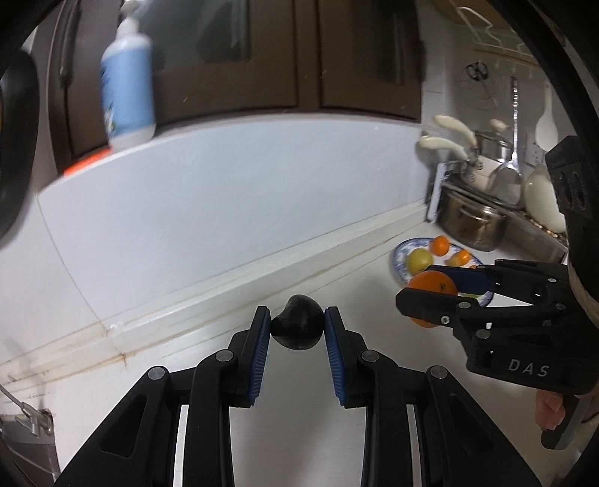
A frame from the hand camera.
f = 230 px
<question>Determine whether the surface at [457, 146] is positioned farther from the camera than the surface at [453, 397].</question>
<answer>Yes.</answer>
<question>Give me the depth of the surface at [287, 228]. Reply in plain English.</question>
<answer>12.6 inches from the camera.</answer>
<question>I need to know if the surface at [203, 195] is closer than 20 inches to the camera.</question>
<answer>Yes.</answer>
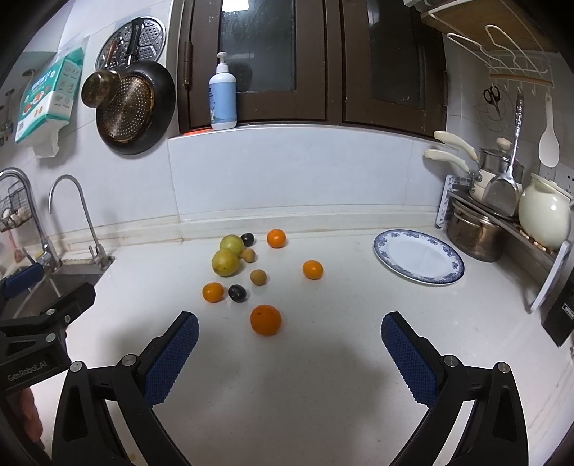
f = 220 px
<question>Determine whether the surface at [256, 378] is positioned farther from the camera than the surface at [326, 183].</question>
<answer>No.</answer>
<question>Give me the depth of the surface at [410, 237]. Reply in plain English.</question>
<answer>18.8 inches from the camera.</answer>
<question>I need to know if the surface at [184, 153] is closer than 30 inches to the camera.</question>
<answer>Yes.</answer>
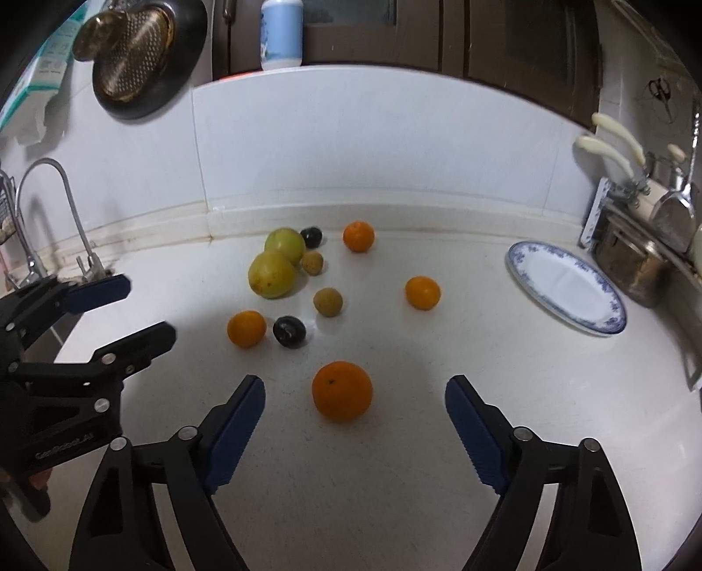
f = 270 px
<question>Determine whether the surface at [359, 174] is positioned farther from the camera than the surface at [562, 369].</question>
<answer>Yes.</answer>
<question>Give me the depth of the surface at [432, 451]. Reply in plain English.</question>
<answer>6.0 inches from the camera.</answer>
<question>I need to know if the surface at [385, 193] is closer than 7 inches to the camera.</question>
<answer>No.</answer>
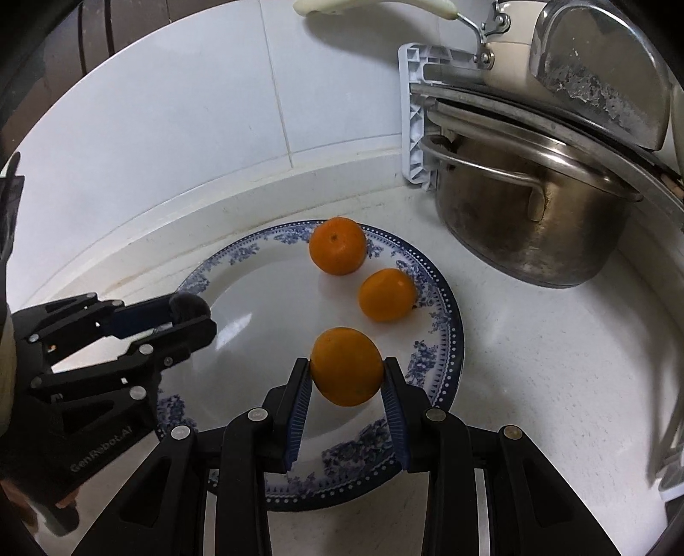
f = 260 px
<question>Determine whether the surface at [321, 410] is positioned farther from the camera than the surface at [358, 110].</question>
<answer>No.</answer>
<question>Give me the depth of the surface at [373, 415]. Reply in plain English.</question>
<answer>4.7 inches from the camera.</answer>
<question>I need to know if the surface at [196, 341] is closer than 2 inches to the camera.</question>
<answer>No.</answer>
